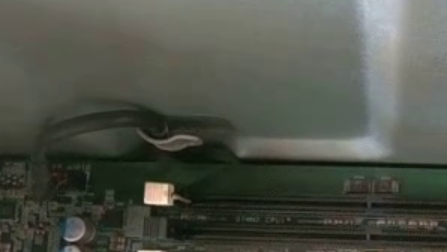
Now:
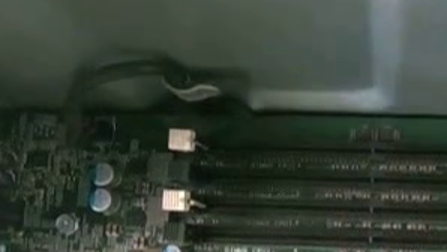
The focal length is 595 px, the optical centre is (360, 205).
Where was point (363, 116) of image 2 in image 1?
[358, 165]
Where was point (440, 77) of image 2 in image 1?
[443, 130]
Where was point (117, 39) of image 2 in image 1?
[82, 91]
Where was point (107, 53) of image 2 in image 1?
[72, 104]
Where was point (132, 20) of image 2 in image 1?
[95, 73]
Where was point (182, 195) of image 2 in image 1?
out of view
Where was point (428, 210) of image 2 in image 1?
out of view
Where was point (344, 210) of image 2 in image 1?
out of view
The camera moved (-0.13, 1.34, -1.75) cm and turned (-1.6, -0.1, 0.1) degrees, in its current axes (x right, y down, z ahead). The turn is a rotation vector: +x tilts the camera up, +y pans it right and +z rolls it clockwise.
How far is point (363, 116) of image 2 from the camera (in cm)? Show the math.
Same point in image 1: (358, 165)
Lens distortion: small
With the camera's turn undone = (358, 165) rotated by (1.6, 0.1, -0.1) degrees = (359, 148)
Parallax in y = 148 - 116 = 32 px
Pixels from centre = 148 - 205 = -57 px
Depth = (focal length * move down - pixels from centre * move ahead) / parallax = (595 * 1.34 - (-57) * (-1.75)) / 32 = (797.3 - 99.75) / 32 = 697.55 / 32 = 21.8 cm
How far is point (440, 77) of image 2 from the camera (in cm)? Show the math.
Same point in image 1: (443, 130)
Lens distortion: small
With the camera's turn undone = (443, 130) rotated by (1.6, 0.1, -0.1) degrees = (444, 113)
Parallax in y = 113 - 77 = 36 px
Pixels from centre = 113 - 205 = -92 px
Depth = (focal length * move down - pixels from centre * move ahead) / parallax = (595 * 1.34 - (-92) * (-1.75)) / 36 = (797.3 - 161) / 36 = 636.3 / 36 = 17.7 cm
